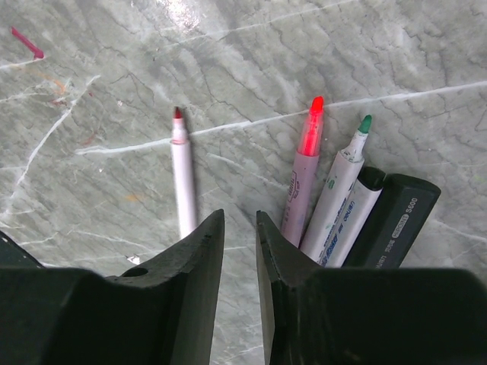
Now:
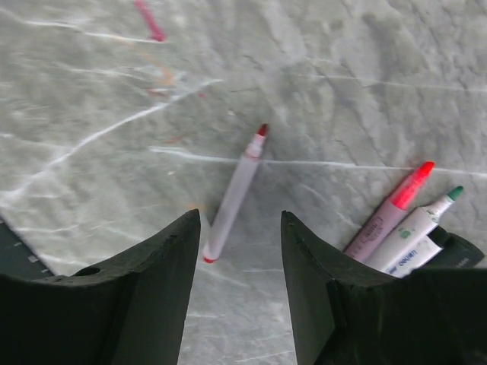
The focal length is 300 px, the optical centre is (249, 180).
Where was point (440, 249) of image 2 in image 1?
[376, 193]
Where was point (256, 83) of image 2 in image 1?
[126, 69]
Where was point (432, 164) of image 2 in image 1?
[322, 99]
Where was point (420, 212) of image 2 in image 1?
[338, 155]
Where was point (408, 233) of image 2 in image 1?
[333, 181]
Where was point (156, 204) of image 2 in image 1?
[103, 202]
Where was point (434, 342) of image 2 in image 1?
on the gripper
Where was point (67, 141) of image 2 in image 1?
[19, 161]
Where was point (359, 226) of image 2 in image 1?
[287, 186]
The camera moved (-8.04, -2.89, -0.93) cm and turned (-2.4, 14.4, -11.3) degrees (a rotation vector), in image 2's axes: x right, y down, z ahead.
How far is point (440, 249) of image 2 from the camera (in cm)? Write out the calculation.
Same point in image 1: (376, 193)
Lens distortion: small
With the camera's turn undone = (376, 193) rotated by (2.4, -14.4, 11.3) degrees = (291, 196)
Shift in x = 291 − 440 = -149 px
Pixels from centre = 291 − 249 = 42 px
Depth = (focal length × move right − pixels from centre × move ahead) / shift = (300 × (-8.04) − 42 × (-0.93)) / (-149) = (-2412 − (-39.06)) / (-149) = -2372.94 / (-149) = 15.9 cm
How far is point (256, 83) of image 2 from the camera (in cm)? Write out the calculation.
Same point in image 1: (126, 69)
Lens distortion: small
With the camera's turn undone = (126, 69) rotated by (2.4, -14.4, 11.3) degrees = (54, 3)
Shift in x = 54 − 256 = -202 px
Pixels from centre = 54 − 249 = -195 px
Depth = (focal length × move right − pixels from centre × move ahead) / shift = (300 × (-8.04) − (-195) × (-0.93)) / (-202) = (-2412 − 181.35) / (-202) = -2593.35 / (-202) = 12.8 cm
